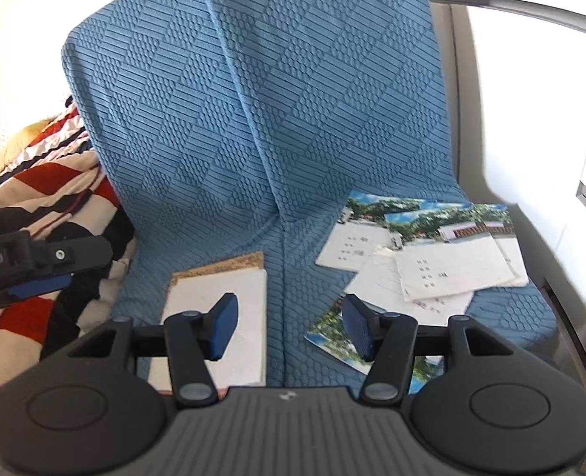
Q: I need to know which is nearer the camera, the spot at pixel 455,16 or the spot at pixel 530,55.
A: Closer: the spot at pixel 530,55
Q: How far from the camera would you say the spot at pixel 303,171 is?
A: It's about 57.1cm away.
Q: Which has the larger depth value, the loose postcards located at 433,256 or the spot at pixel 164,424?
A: It's the loose postcards located at 433,256.
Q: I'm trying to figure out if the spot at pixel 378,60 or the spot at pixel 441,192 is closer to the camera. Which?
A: Going with the spot at pixel 378,60.
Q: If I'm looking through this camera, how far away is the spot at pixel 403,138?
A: Maybe 53.7cm.
